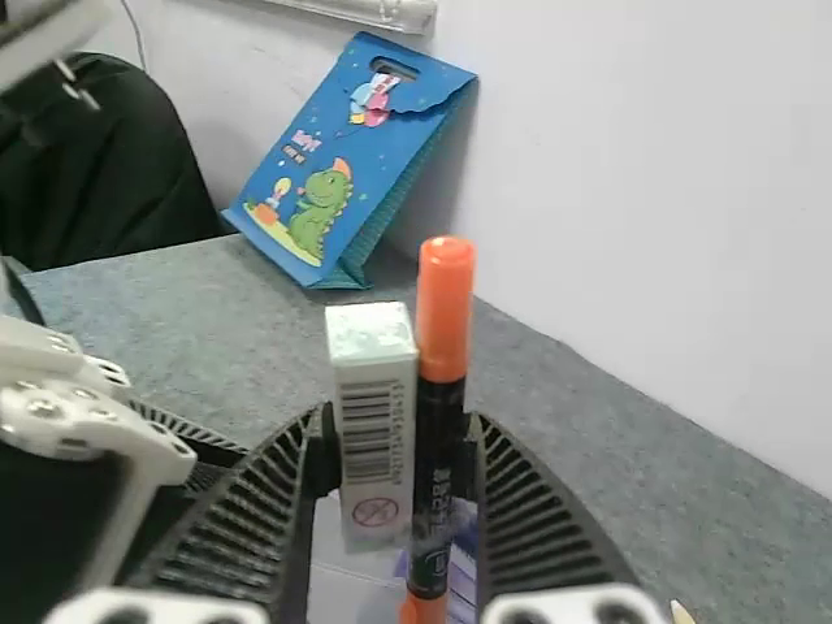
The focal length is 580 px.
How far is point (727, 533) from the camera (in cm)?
39.4
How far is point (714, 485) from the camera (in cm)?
43.3
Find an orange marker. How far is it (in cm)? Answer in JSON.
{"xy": [445, 313], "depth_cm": 10.8}
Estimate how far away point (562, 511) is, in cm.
9.4
